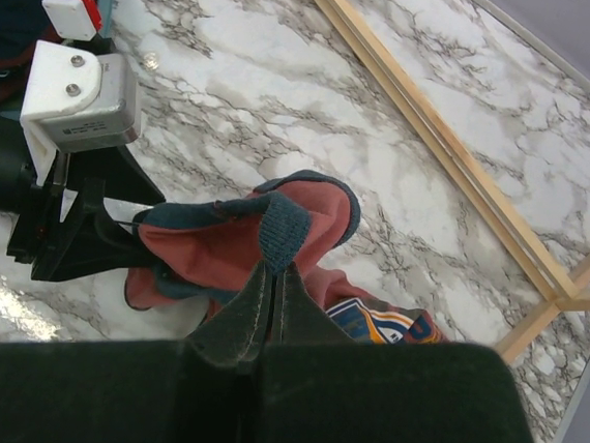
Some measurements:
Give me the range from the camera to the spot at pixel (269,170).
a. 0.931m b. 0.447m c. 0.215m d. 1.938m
b.
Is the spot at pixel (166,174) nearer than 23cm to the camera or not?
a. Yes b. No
b.
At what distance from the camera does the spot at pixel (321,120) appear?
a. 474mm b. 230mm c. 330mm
a.
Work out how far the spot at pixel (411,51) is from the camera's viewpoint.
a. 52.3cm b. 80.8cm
a.
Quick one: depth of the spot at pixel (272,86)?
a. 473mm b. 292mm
a.
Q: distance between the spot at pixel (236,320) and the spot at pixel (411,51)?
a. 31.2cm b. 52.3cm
b.
